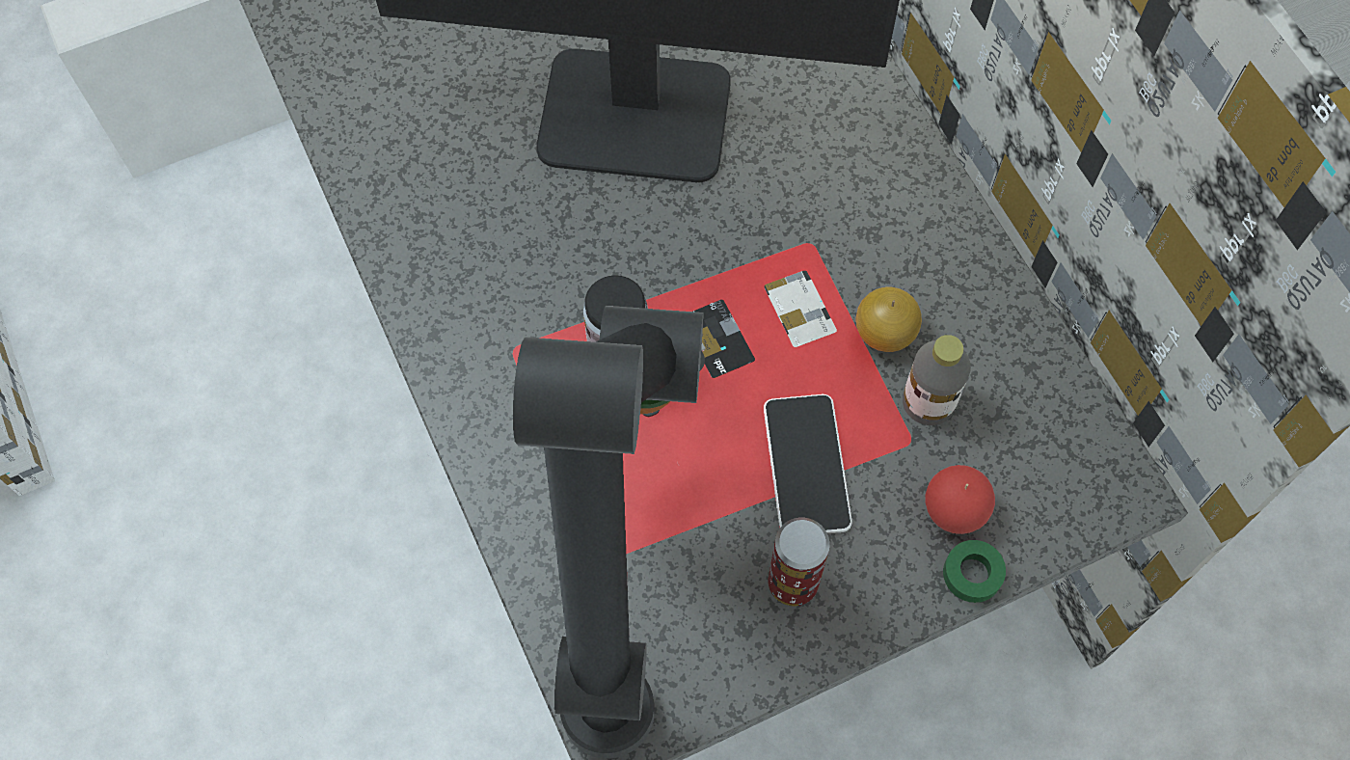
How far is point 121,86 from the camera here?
259.5cm

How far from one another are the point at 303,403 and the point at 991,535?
1428 millimetres

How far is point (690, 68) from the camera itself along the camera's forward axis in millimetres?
1836

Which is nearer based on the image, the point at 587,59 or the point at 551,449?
the point at 551,449

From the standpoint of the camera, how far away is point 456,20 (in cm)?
168.5

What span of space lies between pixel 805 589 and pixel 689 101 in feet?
2.09

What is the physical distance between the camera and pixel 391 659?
2.43 metres

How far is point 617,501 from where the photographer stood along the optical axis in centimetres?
107.8

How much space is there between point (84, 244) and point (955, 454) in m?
1.81

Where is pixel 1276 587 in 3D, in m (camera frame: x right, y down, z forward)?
(0.992, 0.343, 2.479)

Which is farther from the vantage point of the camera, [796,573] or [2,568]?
[2,568]

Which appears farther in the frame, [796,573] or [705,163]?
[705,163]

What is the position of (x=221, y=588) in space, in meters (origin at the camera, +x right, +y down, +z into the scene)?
(-0.750, 0.345, 2.483)

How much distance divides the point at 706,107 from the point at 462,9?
1.054ft

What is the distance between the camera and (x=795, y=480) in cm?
161.3

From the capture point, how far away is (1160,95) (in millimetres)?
1573

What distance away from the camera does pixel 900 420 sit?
64.99 inches
